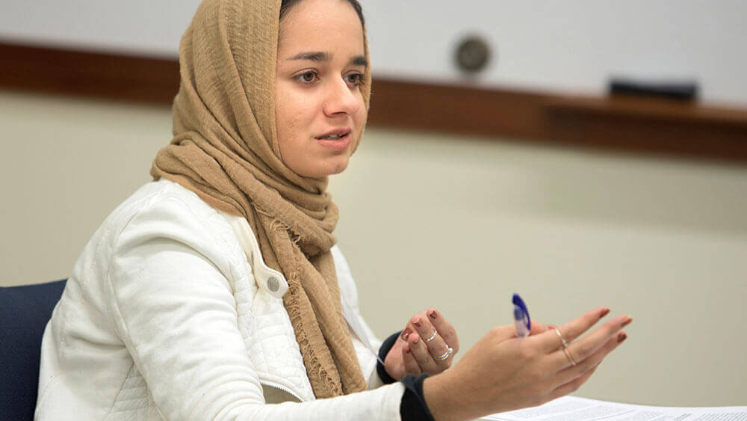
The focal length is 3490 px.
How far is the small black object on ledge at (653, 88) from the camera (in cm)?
471.3
